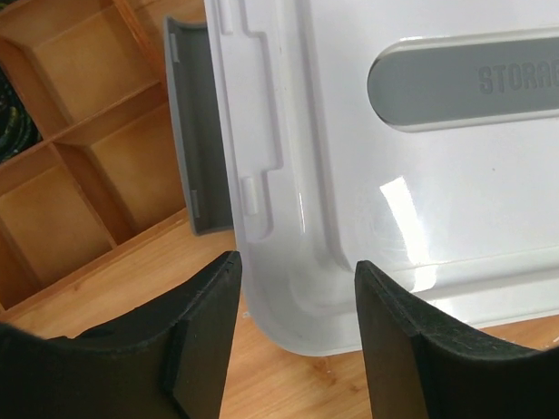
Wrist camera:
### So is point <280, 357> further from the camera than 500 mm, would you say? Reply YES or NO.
NO

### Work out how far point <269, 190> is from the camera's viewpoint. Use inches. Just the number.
6.1

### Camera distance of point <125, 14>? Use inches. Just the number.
10.5

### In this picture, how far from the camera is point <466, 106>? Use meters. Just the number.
0.159

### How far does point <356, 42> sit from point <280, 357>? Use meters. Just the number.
0.254

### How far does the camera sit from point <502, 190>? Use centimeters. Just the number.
16.0

